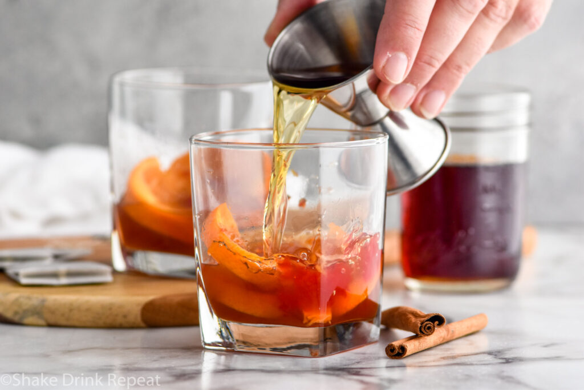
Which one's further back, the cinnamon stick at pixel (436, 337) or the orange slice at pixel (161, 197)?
the orange slice
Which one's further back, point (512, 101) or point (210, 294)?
point (512, 101)
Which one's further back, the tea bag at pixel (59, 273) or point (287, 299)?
the tea bag at pixel (59, 273)
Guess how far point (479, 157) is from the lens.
57.5cm
